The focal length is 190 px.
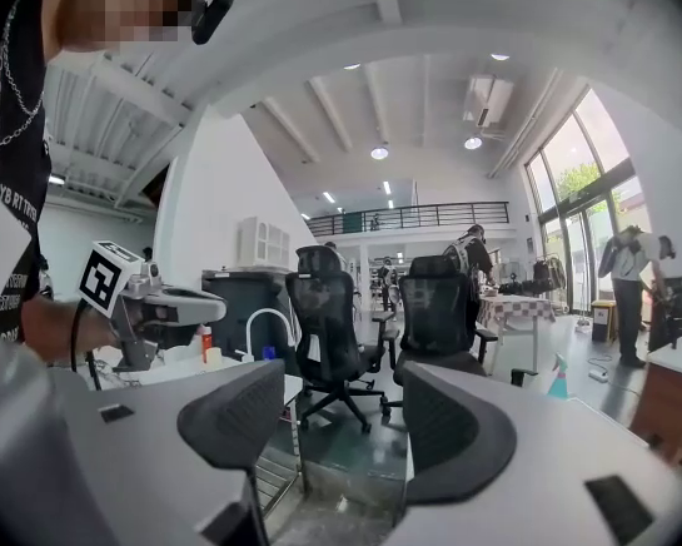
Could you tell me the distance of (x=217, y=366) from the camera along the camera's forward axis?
0.882 m

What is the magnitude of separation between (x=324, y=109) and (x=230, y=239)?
213.22 inches

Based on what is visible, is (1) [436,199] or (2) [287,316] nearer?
(2) [287,316]

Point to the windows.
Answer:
[600, 242]

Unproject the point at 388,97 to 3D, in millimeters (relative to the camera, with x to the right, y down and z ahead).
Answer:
(1374, -5030, 4137)

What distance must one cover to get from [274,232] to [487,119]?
5799 mm

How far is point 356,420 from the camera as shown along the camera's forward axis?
1.139 m

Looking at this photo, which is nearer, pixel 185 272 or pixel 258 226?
pixel 185 272

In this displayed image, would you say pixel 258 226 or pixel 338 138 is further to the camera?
pixel 338 138

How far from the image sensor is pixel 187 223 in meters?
1.038

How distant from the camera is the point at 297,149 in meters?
6.563

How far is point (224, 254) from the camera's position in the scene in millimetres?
2271

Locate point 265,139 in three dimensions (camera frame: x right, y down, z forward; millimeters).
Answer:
(-2660, -4730, 5596)

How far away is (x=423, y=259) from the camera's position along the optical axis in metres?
1.412

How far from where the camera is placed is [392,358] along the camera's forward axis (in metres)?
1.175

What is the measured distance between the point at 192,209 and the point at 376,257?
6.630 meters

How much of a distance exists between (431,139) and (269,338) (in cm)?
774.3

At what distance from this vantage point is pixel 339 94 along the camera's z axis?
4.342 m
